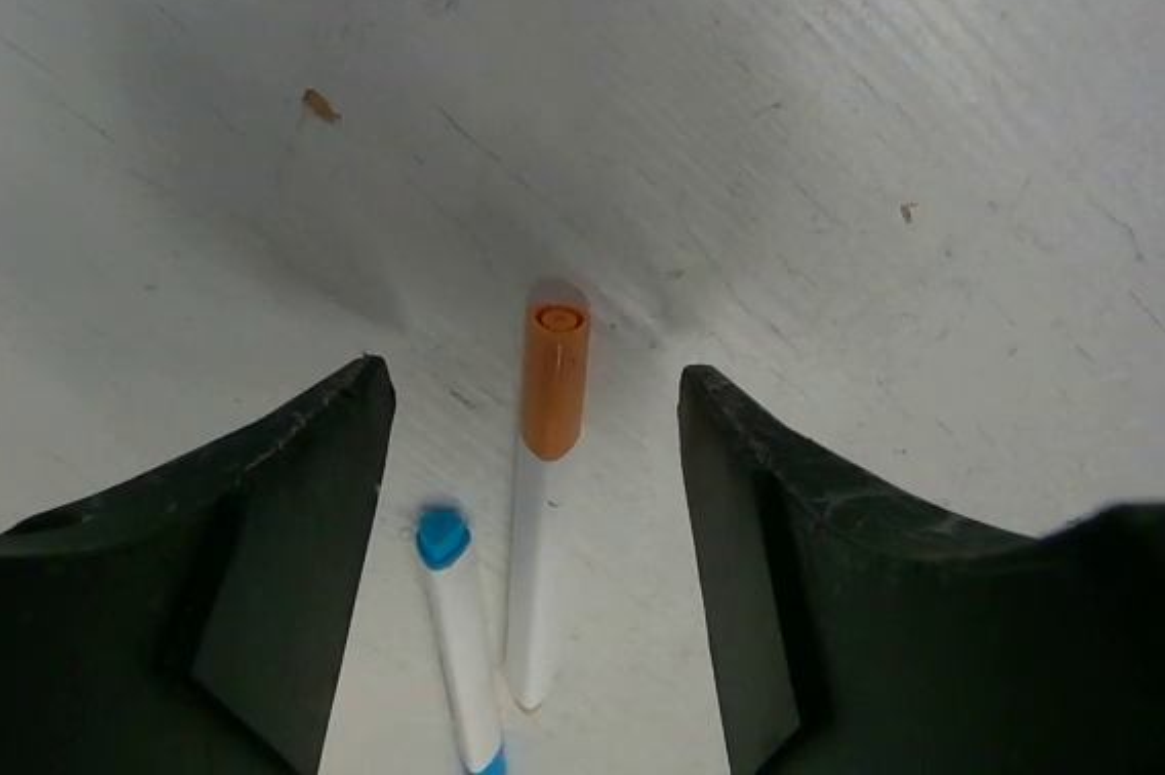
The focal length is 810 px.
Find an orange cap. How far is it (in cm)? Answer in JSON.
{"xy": [556, 382], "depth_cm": 15.8}
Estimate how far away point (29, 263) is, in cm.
15.8
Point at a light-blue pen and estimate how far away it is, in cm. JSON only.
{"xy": [454, 640], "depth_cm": 20.0}
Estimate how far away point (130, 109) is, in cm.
14.0
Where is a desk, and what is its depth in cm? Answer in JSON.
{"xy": [841, 35], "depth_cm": 13.0}
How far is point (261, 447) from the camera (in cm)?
9.9
